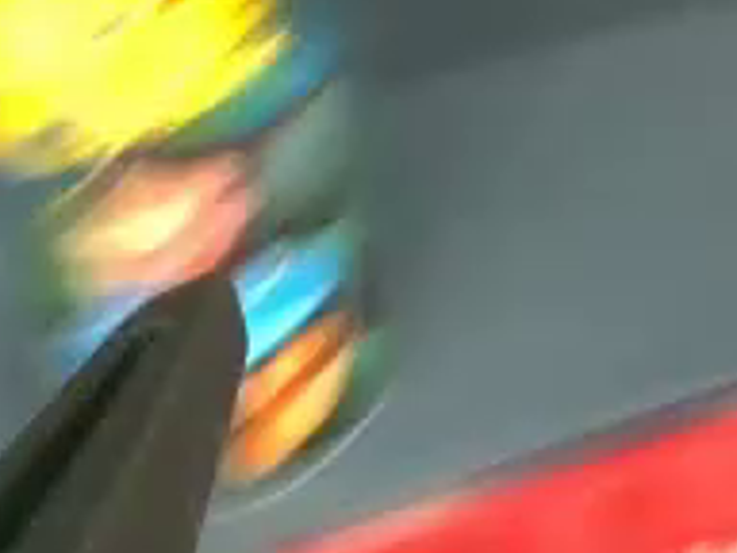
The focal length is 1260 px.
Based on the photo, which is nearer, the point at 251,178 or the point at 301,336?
the point at 251,178

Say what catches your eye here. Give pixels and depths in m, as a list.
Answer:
- multicoloured can (186, 90): 0.213 m

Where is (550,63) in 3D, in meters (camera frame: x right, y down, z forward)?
(0.057, -0.066, 0.393)

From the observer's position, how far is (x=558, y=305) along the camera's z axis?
0.33 meters

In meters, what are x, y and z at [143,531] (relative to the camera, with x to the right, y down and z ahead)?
(-0.017, 0.021, 0.107)

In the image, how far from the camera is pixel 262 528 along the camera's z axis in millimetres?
300

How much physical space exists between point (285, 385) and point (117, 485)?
0.583 ft

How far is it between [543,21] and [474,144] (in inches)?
2.32

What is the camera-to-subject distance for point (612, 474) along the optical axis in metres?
0.30

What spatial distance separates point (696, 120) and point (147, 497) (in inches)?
11.49

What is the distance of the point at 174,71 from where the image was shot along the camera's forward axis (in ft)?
0.69

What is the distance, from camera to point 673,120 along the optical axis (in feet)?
1.21

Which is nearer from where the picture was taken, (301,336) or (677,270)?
(301,336)

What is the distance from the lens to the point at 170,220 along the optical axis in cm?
23.1

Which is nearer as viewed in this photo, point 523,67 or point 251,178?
point 251,178

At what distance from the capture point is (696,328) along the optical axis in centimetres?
31.9

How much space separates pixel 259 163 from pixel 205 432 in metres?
0.12

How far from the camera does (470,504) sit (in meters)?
0.30
